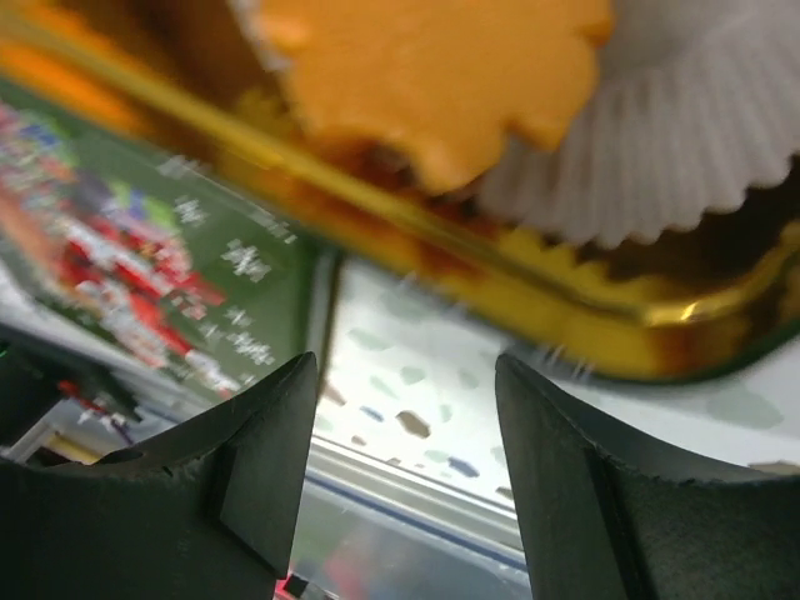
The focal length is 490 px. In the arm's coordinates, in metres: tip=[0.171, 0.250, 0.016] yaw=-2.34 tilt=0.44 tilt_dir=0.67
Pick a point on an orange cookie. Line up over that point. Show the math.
Orange cookie: pixel (431, 80)
Where the gripper would land: (423, 335)
Offset right in the image: about 0.014 m
Offset up in the image: about 0.095 m
Image right, in the arm's axes = (cos(yaw), sin(yaw)) = (cos(-2.34), sin(-2.34)) = (-0.696, -0.718)
Image up, in the arm's axes = (-sin(yaw), cos(yaw)) = (0.718, -0.696)
Move = offset right * image right + offset up * image up = 0.014 * (-0.696, -0.718) + 0.095 * (0.718, -0.696) = (0.058, -0.076) m
Goal = tip + move = (0.171, 0.250) + (0.058, -0.076) = (0.229, 0.174) m
Length of the move = sqrt(0.058^2 + (-0.076)^2) = 0.096 m
Lined up already (within 0.02 m)? 0.096 >= 0.02, so no
